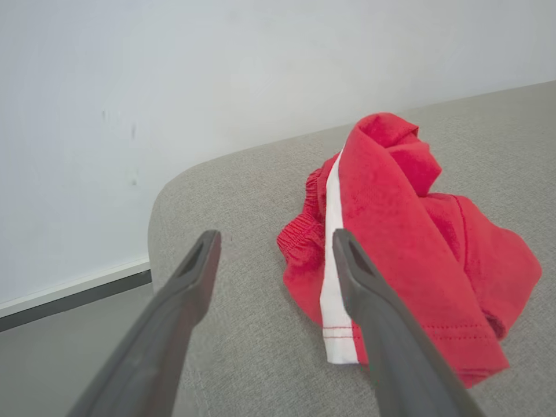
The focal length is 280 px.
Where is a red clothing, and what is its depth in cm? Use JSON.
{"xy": [439, 267], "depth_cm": 13.4}
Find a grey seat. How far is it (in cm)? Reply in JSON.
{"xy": [545, 146], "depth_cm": 30.5}
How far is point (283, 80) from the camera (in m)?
0.484
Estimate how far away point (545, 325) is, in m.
0.168
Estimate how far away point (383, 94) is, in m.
0.568
